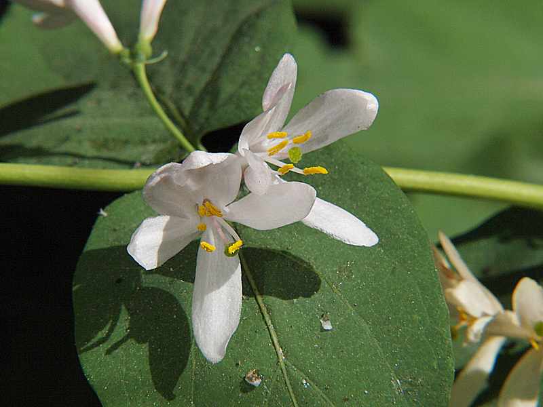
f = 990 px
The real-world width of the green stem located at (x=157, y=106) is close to 0.1 centimetres.
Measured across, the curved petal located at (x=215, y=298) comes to 0.5 centimetres.
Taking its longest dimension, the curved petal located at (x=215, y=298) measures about 1.3 centimetres.
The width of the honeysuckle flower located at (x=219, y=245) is 1.9 centimetres.
